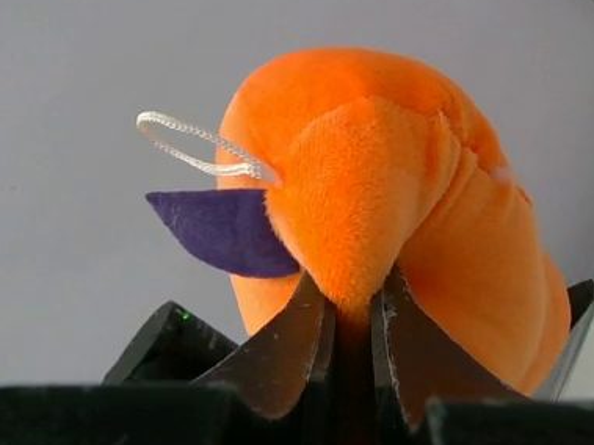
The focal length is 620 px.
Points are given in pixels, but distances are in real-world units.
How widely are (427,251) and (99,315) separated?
1.892 ft

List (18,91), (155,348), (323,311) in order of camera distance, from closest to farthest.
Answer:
(323,311) < (155,348) < (18,91)

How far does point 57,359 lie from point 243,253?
0.58 m

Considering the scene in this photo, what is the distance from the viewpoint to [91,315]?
26.02 inches

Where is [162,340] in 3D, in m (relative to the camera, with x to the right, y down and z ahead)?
(-0.064, 0.057, 0.310)

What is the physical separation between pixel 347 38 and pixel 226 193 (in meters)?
0.61

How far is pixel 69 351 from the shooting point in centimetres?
65.7

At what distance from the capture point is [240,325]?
69.0 centimetres

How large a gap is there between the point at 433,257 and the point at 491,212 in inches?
0.75

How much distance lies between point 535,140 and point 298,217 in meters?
0.72

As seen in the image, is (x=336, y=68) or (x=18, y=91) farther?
(x=18, y=91)

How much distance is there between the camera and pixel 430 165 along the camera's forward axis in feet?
0.44

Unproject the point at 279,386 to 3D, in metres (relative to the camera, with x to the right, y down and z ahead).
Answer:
(-0.002, 0.019, 0.075)

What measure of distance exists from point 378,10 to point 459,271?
2.075ft

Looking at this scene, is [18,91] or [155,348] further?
[18,91]

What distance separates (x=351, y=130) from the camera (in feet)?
0.42

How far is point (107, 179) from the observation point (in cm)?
65.8

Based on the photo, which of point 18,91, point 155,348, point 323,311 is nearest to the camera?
point 323,311

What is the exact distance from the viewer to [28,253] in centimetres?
64.4

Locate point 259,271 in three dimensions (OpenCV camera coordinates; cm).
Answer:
(-0.8, 1.1, 14.2)

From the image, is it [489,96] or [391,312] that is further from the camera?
[489,96]

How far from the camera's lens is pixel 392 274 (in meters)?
0.12

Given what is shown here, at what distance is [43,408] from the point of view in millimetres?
36
